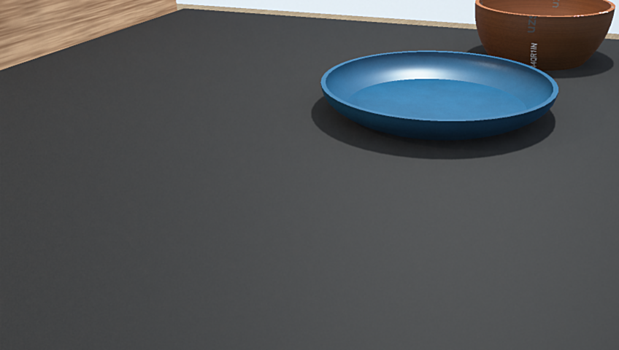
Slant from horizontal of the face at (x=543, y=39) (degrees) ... 77
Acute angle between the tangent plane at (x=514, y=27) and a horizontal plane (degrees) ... 84
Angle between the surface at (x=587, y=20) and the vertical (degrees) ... 2
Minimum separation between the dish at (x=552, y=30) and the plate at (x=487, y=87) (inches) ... 1.8
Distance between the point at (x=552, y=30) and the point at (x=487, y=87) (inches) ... 3.8
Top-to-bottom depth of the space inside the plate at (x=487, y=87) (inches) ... 0.9
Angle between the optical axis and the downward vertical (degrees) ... 65
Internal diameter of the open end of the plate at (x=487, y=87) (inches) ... 7.8
